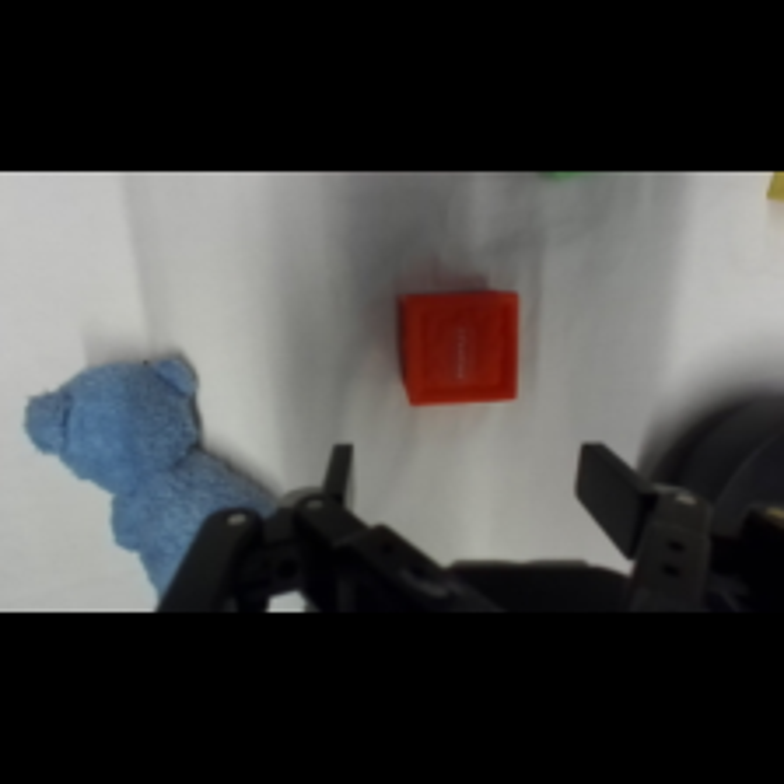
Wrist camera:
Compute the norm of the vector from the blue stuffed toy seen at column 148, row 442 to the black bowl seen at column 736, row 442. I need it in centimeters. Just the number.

31.6

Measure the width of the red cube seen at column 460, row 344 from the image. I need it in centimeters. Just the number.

5.8

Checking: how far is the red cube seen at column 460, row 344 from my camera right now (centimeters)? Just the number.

20.8

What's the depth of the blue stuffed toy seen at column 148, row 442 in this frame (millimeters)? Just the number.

226

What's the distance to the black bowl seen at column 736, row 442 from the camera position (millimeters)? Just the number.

229

